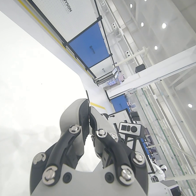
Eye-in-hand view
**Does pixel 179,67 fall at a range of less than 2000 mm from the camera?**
no

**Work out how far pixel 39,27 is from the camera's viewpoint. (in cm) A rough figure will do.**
141 cm

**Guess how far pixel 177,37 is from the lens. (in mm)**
3265 mm

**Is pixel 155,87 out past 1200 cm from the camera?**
no

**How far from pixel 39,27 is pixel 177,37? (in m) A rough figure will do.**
3.72 m

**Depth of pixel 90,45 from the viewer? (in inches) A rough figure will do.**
83 in

